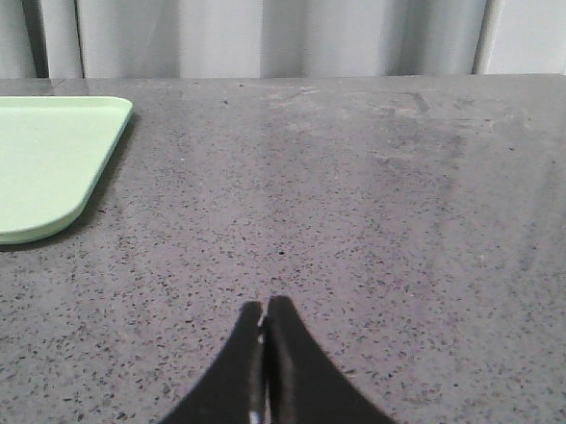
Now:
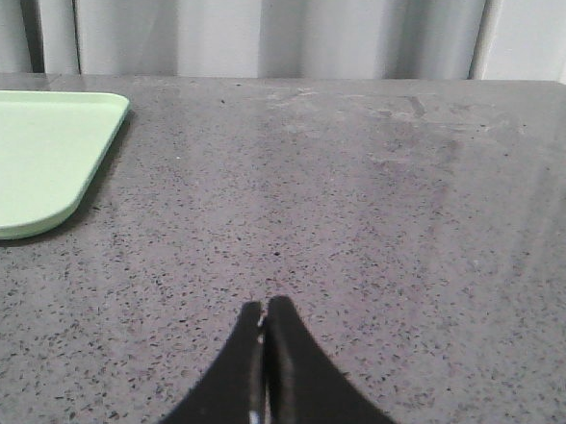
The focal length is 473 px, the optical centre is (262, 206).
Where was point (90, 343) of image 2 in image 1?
[98, 345]
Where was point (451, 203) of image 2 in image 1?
[457, 198]
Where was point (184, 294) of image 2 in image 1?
[190, 295]
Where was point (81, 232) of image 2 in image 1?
[87, 235]
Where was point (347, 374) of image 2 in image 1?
[352, 372]
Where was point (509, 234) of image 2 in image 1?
[515, 228]
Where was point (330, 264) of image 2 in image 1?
[335, 262]
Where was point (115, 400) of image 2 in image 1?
[122, 401]
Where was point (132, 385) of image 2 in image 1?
[139, 385]
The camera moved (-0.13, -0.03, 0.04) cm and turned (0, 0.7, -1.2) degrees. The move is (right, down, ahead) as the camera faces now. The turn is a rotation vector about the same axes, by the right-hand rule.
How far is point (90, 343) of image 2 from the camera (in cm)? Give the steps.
Same point in image 1: (98, 345)
Lens distortion: small
Corrected for the turn = (98, 345) rotated by (0, -0.7, 1.2) degrees = (89, 342)
Disparity in x = 89 - 90 = -1 px, too small to triangulate
Estimated depth: about 20.6 cm
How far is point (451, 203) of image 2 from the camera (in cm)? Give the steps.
Same point in image 1: (457, 198)
Lens distortion: small
Corrected for the turn = (457, 198) rotated by (0, -0.7, 1.2) degrees = (450, 202)
Disparity in x = 450 - 451 = -1 px, too small to triangulate
Estimated depth: about 33.5 cm
